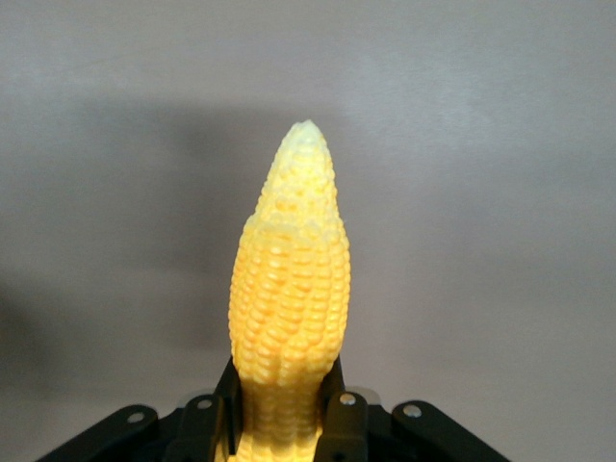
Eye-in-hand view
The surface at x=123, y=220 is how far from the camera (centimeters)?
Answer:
30.2cm
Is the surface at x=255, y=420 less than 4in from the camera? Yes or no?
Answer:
No
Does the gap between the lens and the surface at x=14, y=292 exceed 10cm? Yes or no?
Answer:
Yes
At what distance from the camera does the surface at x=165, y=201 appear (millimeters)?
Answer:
297mm
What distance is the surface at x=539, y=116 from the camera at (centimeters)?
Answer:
27.1cm
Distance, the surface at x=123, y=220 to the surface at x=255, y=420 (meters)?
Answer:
0.230m
